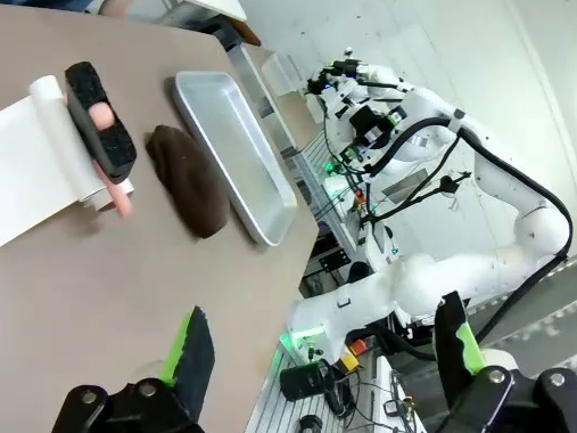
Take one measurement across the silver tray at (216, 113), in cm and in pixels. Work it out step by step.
Actual size ≈ 36.9 cm
Edge pixels: (194, 72), (283, 236)
Apparent size = √((283 - 194)² + (236 - 72)²) = 187 px
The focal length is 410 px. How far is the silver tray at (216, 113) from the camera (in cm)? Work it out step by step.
Distance from the camera = focal length · actual size / apparent size = 410 · 36.9 / 187 = 80.9 cm
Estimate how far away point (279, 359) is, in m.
0.864
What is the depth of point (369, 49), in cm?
359.7
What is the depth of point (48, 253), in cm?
32.9
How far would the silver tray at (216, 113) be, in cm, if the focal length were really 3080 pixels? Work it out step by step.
Distance from the camera = focal length · actual size / apparent size = 3080 · 36.9 / 187 = 607.8 cm
